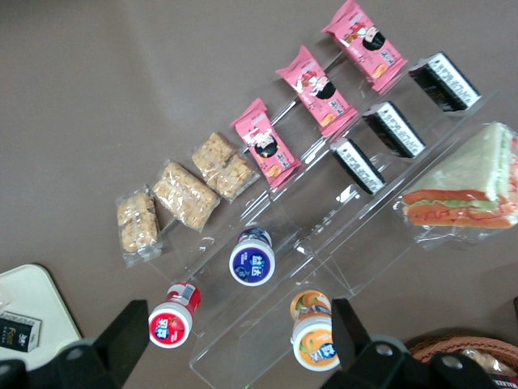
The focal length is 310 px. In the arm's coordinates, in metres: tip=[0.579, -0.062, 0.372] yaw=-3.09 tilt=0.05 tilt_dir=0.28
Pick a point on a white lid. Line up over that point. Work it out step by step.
White lid: at (252, 245)
Spot straight below the gripper: (269, 195)
Error right in the image ~ -0.015 m
Error up in the image ~ -0.036 m
Image right, in the arm's axes = (cos(yaw), sin(yaw)) = (cos(-3.09), sin(-3.09)) = (-0.999, -0.052)
Image up, in the arm's axes = (-sin(yaw), cos(yaw)) = (0.052, -0.999)
Move = error right * image right + error up * image up = -0.015 * (-0.999, -0.052) + (-0.036) * (0.052, -0.999) = (0.013, 0.037) m
Target = tip + move = (0.579, -0.062) + (0.013, 0.037) = (0.592, -0.025) m
Distance to move = sqrt(0.013**2 + 0.037**2) = 0.039 m
Lined up to begin with (within 0.02 m)? 0.039 >= 0.02, so no
